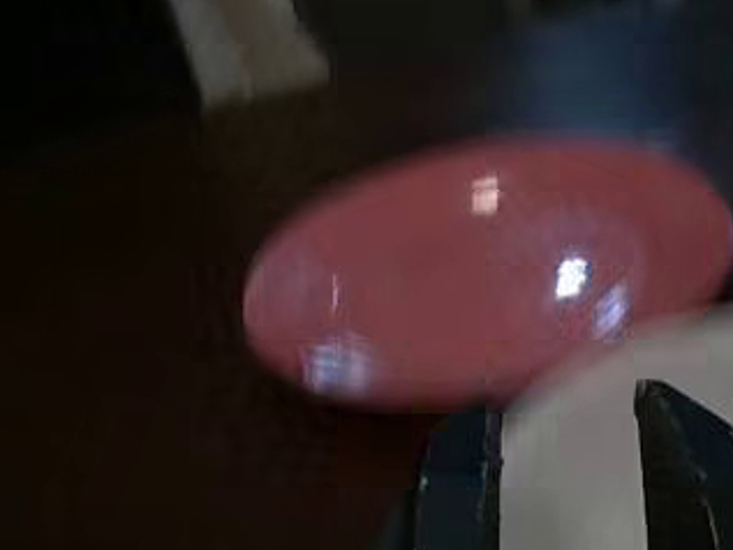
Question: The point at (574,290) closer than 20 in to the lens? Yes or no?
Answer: Yes

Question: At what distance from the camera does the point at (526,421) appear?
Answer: Approx. 215 mm

